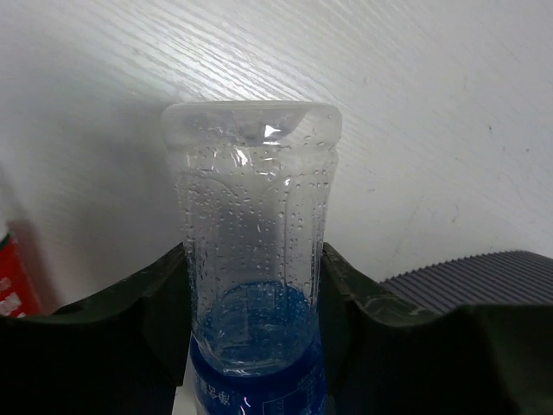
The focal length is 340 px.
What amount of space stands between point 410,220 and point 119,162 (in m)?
0.168

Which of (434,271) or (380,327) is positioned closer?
(380,327)

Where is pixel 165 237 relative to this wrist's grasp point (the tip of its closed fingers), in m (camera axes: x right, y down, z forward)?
(-0.048, -0.003, 0.022)

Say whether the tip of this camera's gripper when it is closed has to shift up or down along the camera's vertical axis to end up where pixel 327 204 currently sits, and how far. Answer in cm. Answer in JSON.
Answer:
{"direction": "up", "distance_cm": 2.0}

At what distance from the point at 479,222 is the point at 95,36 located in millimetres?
243

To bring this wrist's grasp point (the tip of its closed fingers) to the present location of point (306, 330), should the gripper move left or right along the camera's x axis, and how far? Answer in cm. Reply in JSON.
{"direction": "right", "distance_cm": 2.0}

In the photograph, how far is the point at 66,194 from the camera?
0.506 ft

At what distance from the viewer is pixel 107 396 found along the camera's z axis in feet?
0.230

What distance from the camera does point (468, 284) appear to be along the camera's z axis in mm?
200

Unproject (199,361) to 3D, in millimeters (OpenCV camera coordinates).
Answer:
(-28, 61, 135)

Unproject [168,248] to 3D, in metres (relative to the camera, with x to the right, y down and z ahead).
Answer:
(-0.052, 0.019, 0.174)

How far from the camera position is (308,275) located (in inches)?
5.64

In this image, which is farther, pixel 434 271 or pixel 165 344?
pixel 434 271

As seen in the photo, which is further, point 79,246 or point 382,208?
point 382,208

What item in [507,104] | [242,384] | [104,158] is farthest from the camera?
[507,104]

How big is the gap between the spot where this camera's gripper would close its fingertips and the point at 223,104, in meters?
0.068

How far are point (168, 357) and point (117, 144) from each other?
98mm

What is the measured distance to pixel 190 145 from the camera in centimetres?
12.9

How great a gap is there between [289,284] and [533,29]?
20.6cm

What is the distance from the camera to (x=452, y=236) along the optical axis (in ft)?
0.730

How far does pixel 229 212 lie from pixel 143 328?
5.7cm

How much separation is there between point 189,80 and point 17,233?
0.344 feet

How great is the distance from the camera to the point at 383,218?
0.204 metres

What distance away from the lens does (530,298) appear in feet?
0.589

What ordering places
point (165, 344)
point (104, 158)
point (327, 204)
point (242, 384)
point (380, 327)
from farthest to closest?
point (327, 204) → point (104, 158) → point (242, 384) → point (165, 344) → point (380, 327)

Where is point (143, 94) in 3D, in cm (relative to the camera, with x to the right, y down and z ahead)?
(-5.7, -5.2, 15.1)

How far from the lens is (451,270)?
0.217m
